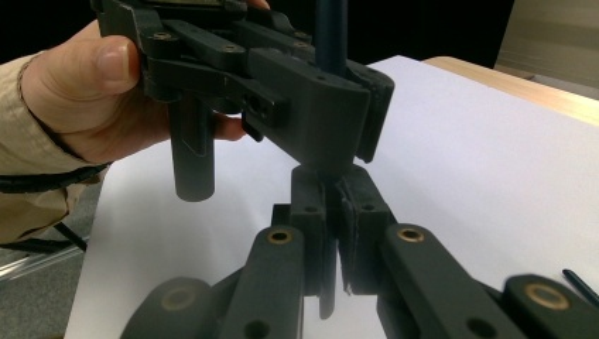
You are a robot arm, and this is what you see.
viewer distance to the surface at [472, 163] - 11.5 inches
sensor-to-surface at [440, 263] distance - 2.4 inches
the surface at [533, 171] camera distance - 10.7 inches
